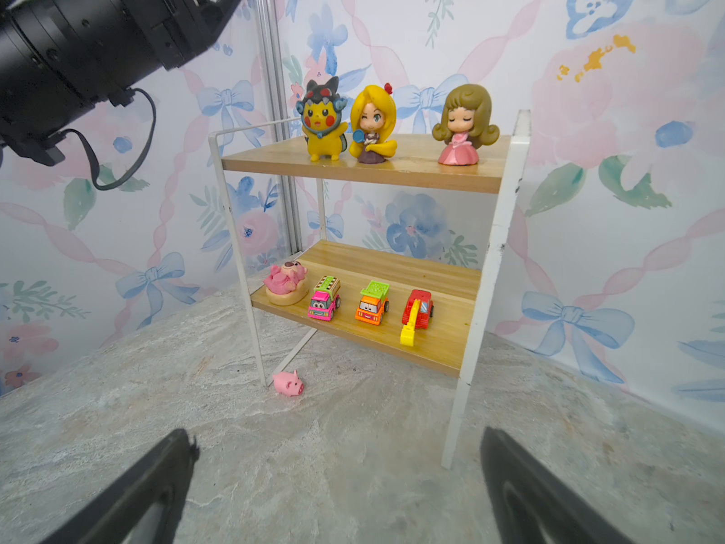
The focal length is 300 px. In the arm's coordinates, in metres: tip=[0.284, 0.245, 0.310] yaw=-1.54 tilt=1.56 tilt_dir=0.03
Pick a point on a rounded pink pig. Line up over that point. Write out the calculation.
Rounded pink pig: at (288, 383)
Spot straight below the gripper: below the picture
Offset right in the picture ~ -0.081 m
Offset up in the picture ~ 0.281 m
Picture right, in the arm's axes = (cos(yaw), sin(yaw)) = (cos(-1.54), sin(-1.54)) = (0.031, -1.000)
Picture up, in the arm's axes = (-sin(yaw), cos(yaw)) = (1.000, 0.031)
Move = offset right * picture right + offset up * picture up = -0.081 * (0.031, -1.000) + 0.281 * (1.000, 0.031) = (0.278, 0.090) m
Target = tip + move = (0.284, 0.245) + (0.278, 0.090) = (0.562, 0.335) m
Length of the move = sqrt(0.278**2 + 0.090**2) = 0.292 m
Already lined up (within 0.02 m)? 0.292 >= 0.02, so no
